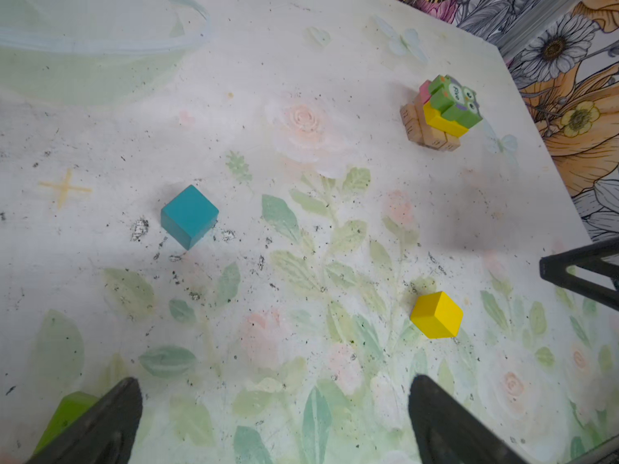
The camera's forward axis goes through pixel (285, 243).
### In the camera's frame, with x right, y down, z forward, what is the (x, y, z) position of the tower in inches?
[8.3, -5.9, 14.2]

